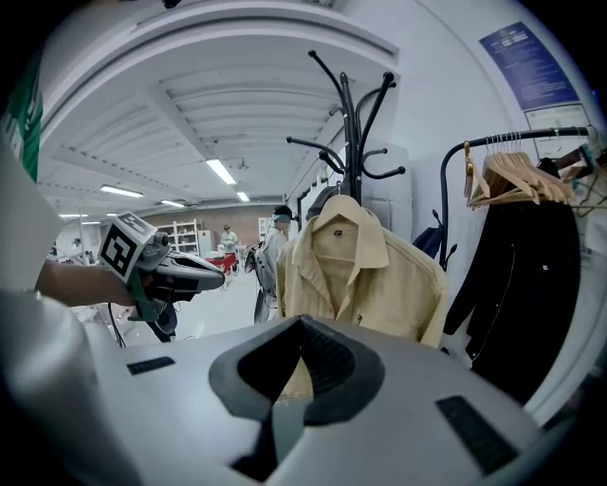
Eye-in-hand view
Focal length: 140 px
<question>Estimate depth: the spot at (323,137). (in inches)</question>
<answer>69.9in or so.</answer>
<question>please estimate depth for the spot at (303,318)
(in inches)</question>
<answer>Around 4.0in.</answer>
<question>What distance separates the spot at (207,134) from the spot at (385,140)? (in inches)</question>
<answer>Estimated: 87.5in.</answer>
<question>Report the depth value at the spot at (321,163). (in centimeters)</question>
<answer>Close to 232.6cm.</answer>
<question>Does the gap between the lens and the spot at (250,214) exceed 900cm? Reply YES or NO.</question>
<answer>NO</answer>
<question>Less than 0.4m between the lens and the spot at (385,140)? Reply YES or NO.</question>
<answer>NO</answer>
